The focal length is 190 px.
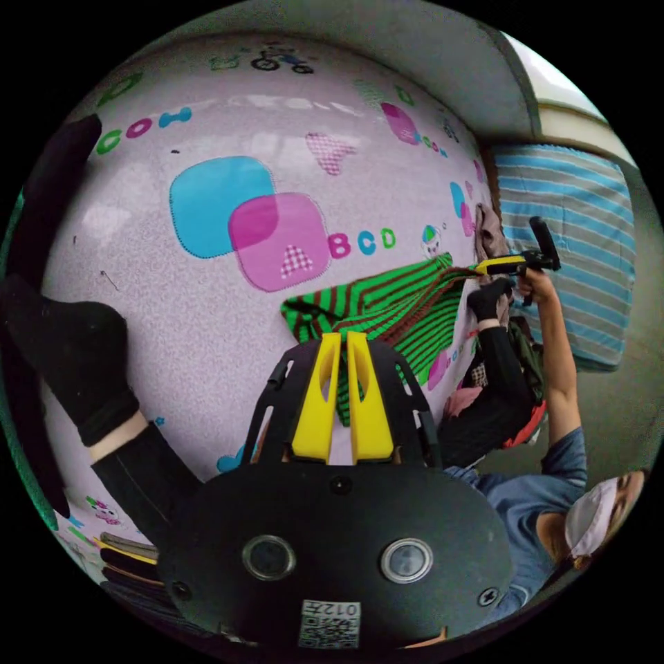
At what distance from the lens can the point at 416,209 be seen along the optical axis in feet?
1.01

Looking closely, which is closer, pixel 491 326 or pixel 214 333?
pixel 214 333

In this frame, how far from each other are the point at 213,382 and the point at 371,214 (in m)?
0.31

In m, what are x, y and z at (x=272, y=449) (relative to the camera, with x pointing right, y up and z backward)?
(-0.022, -0.040, -0.061)

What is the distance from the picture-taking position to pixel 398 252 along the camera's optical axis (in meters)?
0.31

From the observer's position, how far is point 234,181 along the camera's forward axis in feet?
0.49

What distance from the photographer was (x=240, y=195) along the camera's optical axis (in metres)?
0.16

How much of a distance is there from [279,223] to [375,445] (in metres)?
0.22

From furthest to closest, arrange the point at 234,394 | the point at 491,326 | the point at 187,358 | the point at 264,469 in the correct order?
1. the point at 491,326
2. the point at 234,394
3. the point at 187,358
4. the point at 264,469

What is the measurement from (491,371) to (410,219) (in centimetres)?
46.1

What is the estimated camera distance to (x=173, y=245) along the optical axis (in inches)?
5.43

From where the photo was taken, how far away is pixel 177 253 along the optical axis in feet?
0.47

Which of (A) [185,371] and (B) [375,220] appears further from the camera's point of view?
(B) [375,220]

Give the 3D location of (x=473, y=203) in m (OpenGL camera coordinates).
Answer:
(0.486, 0.468, -0.472)

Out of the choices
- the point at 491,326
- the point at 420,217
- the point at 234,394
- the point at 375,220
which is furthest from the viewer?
the point at 491,326

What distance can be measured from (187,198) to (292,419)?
22.1cm

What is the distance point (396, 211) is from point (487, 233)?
1.477ft

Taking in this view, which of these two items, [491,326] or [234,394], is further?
[491,326]

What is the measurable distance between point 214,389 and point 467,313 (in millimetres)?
713

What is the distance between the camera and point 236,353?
0.662 feet

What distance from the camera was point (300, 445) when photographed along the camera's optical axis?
6.4 centimetres

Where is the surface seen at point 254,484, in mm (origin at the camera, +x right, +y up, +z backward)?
(-24, -43, -45)

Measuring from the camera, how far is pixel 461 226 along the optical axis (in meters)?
0.44
